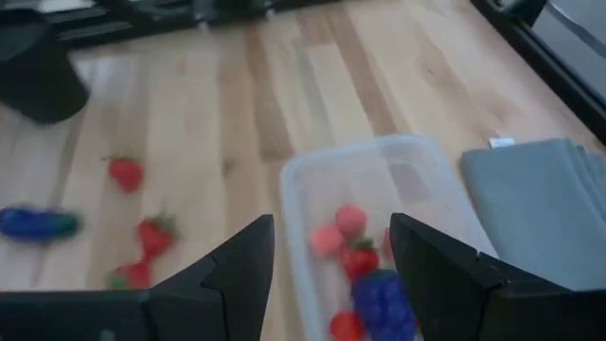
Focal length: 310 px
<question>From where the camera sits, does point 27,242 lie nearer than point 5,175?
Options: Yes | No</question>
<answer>Yes</answer>
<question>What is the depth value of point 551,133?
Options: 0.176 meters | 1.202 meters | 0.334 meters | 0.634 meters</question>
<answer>0.334 meters</answer>
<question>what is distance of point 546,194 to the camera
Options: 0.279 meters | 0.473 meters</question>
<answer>0.279 meters</answer>
